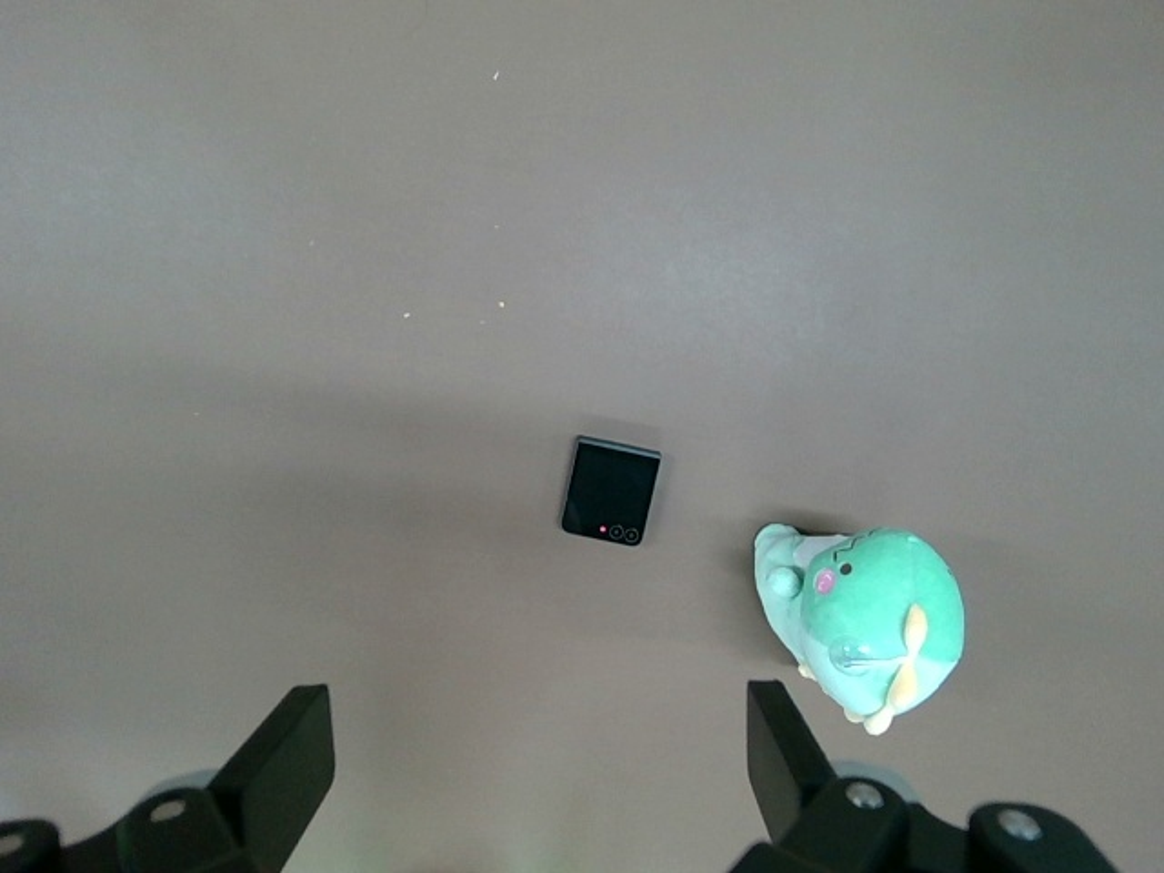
Would a 1.2 in gap between the fingers be wide enough for the small black phone? no
Tell me if the small black phone is up or down from the green plush dinosaur in this photo. up
In comparison with the green plush dinosaur, is the small black phone positioned left or right in the photo? left
